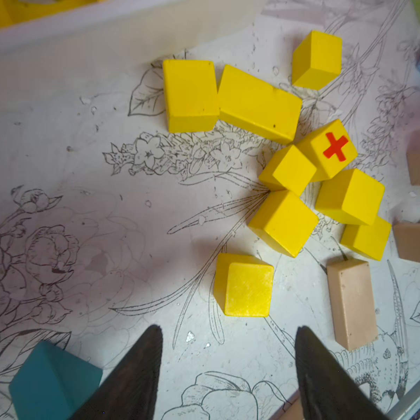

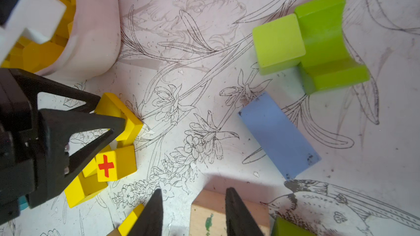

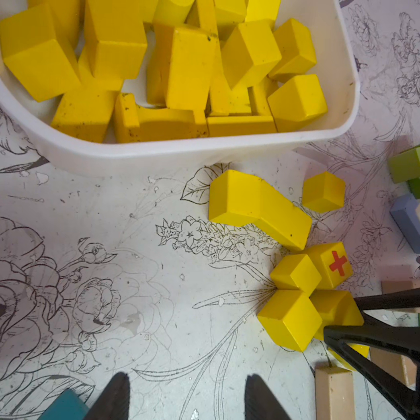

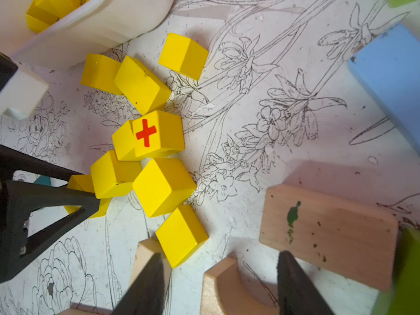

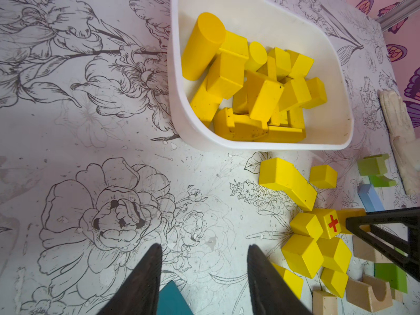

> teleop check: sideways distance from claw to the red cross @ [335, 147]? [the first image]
Probably 7.1 cm to the right.
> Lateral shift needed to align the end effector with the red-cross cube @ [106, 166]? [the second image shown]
9.2 cm to the left, approximately.
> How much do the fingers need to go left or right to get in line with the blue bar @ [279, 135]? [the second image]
Maybe 6.5 cm to the right.
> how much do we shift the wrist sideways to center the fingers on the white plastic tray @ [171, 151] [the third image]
That's 0.9 cm to the left.
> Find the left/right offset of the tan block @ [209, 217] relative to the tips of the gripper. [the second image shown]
1.2 cm to the right, approximately.
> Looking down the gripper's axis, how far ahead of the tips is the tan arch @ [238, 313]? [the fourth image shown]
Roughly 1.9 cm ahead of the tips.
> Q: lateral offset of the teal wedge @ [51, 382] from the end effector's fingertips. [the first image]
9.4 cm to the left, approximately.
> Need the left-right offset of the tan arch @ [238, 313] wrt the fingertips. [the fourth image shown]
Maybe 1.1 cm to the right.
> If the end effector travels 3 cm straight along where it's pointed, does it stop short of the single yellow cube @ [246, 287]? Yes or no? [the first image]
Yes
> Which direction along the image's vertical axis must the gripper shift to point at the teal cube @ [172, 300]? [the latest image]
Should be down.
